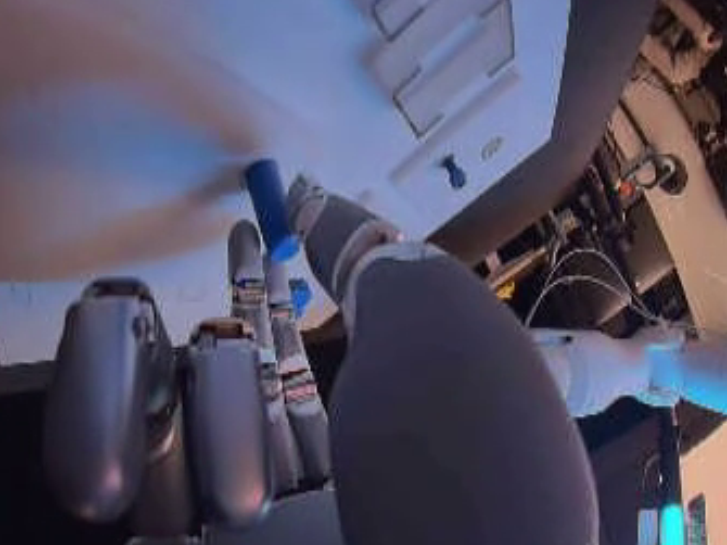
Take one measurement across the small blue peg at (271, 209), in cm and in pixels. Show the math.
Actual size ≈ 4.2 cm
Edge pixels: (256, 160), (286, 258)
Size in pixels = √((286 - 256)² + (258 - 160)²) = 102 px
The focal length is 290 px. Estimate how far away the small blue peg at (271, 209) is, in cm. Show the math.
Depth = focal length · actual size / size in pixels = 290 · 4.2 / 102 = 11.9 cm
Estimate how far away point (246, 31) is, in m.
0.080
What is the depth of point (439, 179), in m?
0.225
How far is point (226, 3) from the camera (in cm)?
6.9
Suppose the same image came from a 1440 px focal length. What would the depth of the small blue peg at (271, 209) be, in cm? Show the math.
Depth = focal length · actual size / size in pixels = 1440 · 4.2 / 102 = 59.3 cm
